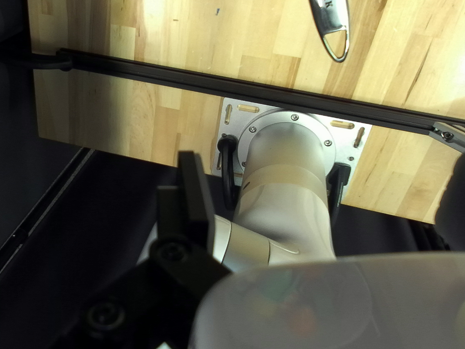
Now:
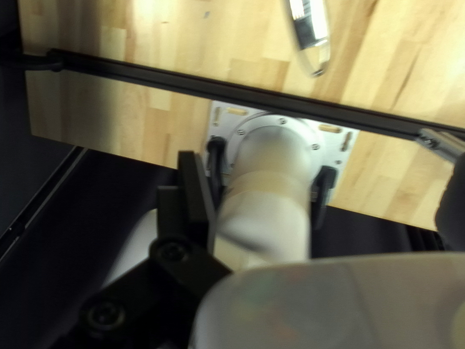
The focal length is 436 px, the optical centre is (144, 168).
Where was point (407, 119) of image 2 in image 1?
[420, 114]
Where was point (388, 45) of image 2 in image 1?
[400, 39]
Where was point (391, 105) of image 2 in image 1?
[403, 99]
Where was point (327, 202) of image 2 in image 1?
[340, 200]
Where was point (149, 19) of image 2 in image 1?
[160, 17]
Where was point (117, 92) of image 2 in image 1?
[126, 91]
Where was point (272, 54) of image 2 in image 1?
[284, 50]
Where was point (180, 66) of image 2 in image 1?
[191, 64]
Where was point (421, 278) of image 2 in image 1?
on the gripper
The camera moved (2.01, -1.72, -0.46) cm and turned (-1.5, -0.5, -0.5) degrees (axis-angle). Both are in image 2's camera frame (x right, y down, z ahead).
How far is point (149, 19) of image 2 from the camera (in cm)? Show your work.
Match in image 1: (160, 17)
Lens distortion: small
Corrected for the turn = (160, 17) rotated by (1.5, 0.5, 0.5) degrees = (165, 4)
Shift in x = 165 - 149 = 16 px
Pixels from centre = 165 - 144 = 21 px
Depth = (focal length * move right - pixels from centre * move ahead) / shift = (436 * 2.01 - 21 * (-0.46)) / 16 = (876.36 - (-9.66)) / 16 = 886.02 / 16 = 55.4 cm
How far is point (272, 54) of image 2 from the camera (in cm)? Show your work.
Match in image 1: (284, 50)
Lens distortion: small
Corrected for the turn = (284, 50) rotated by (1.5, 0.5, 0.5) degrees = (290, 39)
Shift in x = 290 - 272 = 18 px
Pixels from centre = 290 - 144 = 146 px
Depth = (focal length * move right - pixels from centre * move ahead) / shift = (436 * 2.01 - 146 * (-0.46)) / 18 = (876.36 - (-67.16)) / 18 = 943.52 / 18 = 52.4 cm
